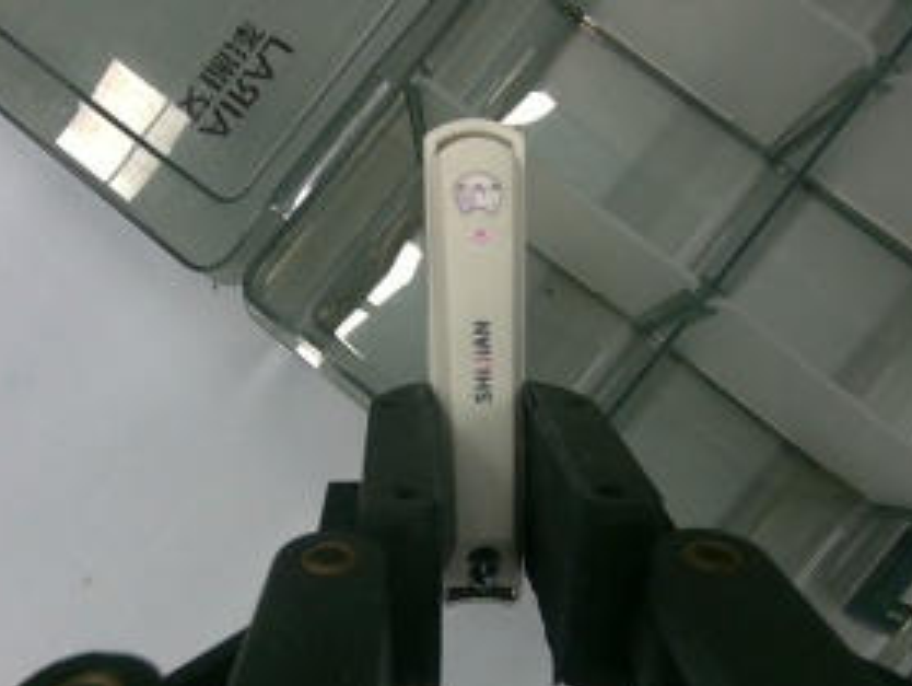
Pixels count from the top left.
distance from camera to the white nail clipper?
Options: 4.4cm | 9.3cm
9.3cm
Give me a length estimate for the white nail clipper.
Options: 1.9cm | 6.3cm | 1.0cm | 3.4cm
6.3cm
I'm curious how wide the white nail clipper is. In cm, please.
1.2cm
